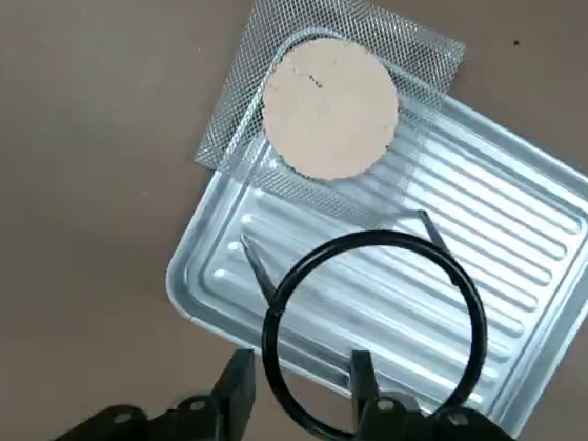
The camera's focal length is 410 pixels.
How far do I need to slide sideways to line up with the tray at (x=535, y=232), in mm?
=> The lateral shift required before the jaws line up with the tray at (x=535, y=232) is 148 mm to the right.
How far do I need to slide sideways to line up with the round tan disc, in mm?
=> The lateral shift required before the jaws line up with the round tan disc is 9 mm to the right.
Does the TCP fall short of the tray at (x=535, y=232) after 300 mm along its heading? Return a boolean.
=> False
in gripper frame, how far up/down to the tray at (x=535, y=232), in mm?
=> For the arm to point straight at the tray at (x=535, y=232), its up/down shift in the gripper frame is 39 mm up.
